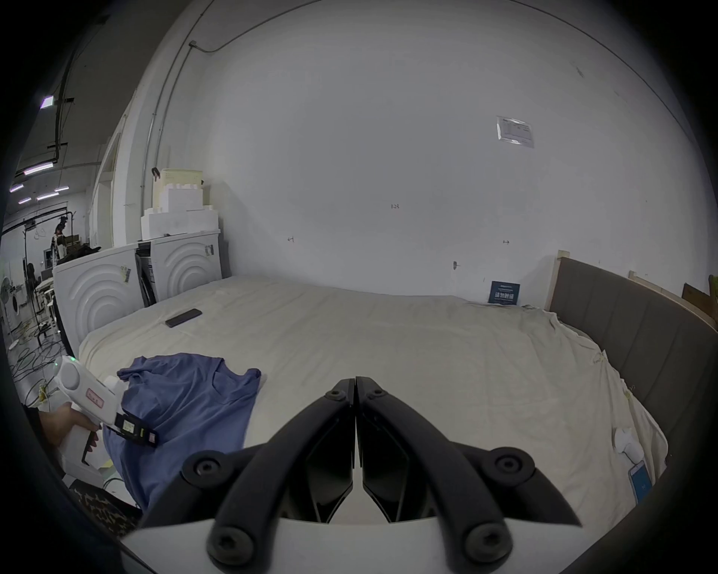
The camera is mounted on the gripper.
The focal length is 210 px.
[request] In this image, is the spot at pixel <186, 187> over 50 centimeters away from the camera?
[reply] yes
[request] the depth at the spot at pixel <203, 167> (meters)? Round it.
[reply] 1.38 meters or so.
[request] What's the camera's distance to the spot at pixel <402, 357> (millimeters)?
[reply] 566 millimeters.
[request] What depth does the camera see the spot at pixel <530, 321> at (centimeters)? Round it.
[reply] About 72 centimeters.
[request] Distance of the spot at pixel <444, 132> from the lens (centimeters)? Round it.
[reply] The spot at pixel <444, 132> sits about 87 centimeters away.
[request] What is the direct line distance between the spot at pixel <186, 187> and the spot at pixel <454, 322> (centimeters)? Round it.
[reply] 176 centimeters
